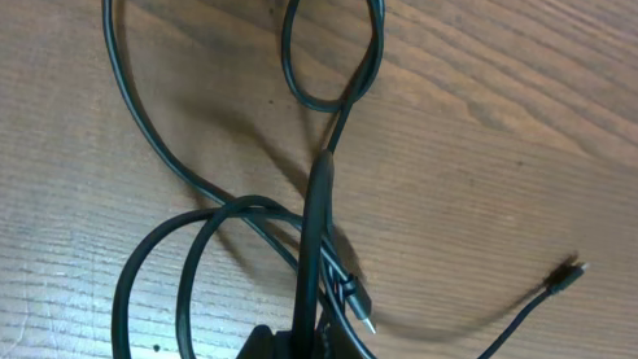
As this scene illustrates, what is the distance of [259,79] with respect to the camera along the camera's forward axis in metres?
0.224

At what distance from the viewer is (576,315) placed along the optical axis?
30.3cm

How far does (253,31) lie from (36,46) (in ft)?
0.335

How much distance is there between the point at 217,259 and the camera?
0.220 m

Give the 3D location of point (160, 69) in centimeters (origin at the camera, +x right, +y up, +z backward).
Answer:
(-7.9, 5.5, -20.7)

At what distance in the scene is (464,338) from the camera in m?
0.273

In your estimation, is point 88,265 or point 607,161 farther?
point 607,161

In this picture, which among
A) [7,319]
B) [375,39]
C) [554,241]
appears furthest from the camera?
[554,241]

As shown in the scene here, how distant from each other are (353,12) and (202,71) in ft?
0.296

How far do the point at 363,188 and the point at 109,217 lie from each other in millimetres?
137

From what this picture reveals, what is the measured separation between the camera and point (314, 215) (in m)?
0.100

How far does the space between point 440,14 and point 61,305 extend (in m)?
0.261

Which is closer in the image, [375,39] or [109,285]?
[109,285]

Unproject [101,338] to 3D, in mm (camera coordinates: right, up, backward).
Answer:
(-110, -80, -203)

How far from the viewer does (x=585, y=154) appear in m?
0.299

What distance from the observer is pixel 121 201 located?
204 mm

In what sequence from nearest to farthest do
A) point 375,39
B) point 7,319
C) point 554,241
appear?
point 7,319 < point 375,39 < point 554,241

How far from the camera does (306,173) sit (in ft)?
0.768

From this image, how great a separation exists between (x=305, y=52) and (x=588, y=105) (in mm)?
203

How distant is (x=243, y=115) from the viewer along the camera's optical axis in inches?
8.73

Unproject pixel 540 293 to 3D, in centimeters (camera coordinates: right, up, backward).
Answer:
(15.2, -7.9, -29.2)
